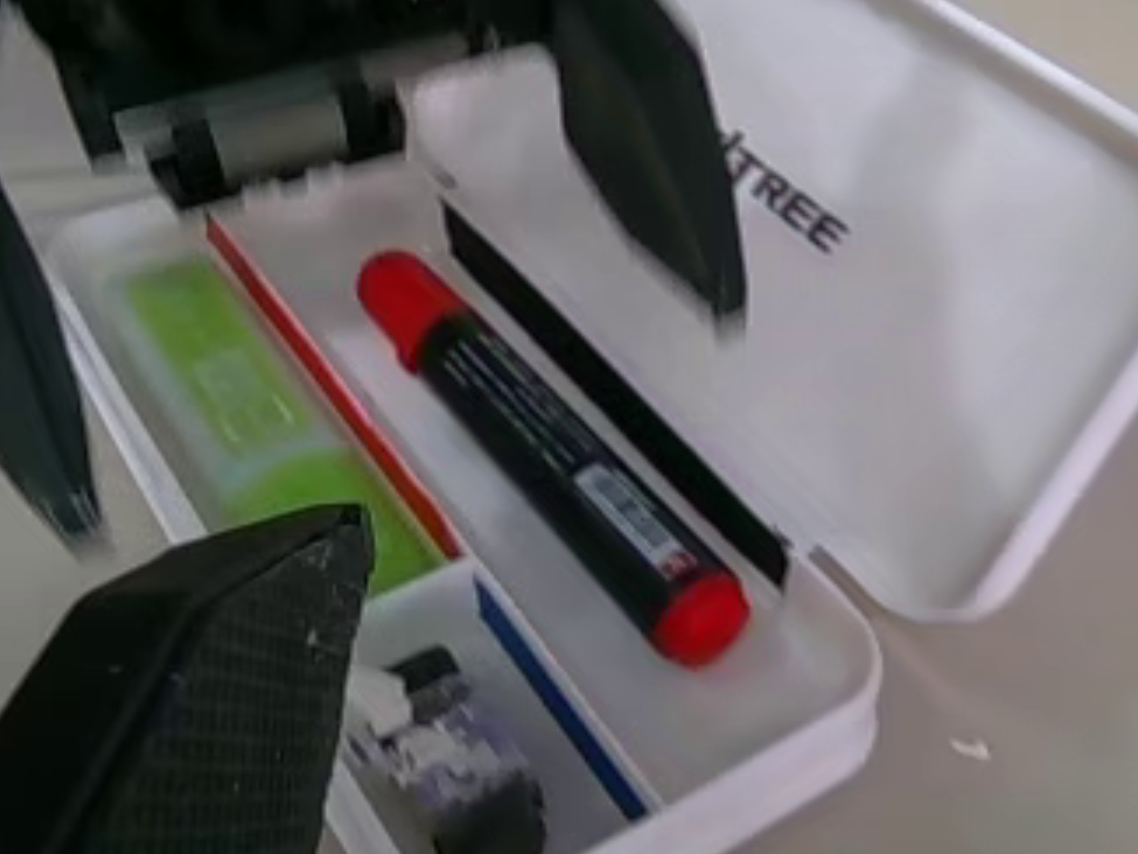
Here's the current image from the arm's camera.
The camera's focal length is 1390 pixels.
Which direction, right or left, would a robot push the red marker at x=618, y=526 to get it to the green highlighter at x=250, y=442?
left
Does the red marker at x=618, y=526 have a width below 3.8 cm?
yes
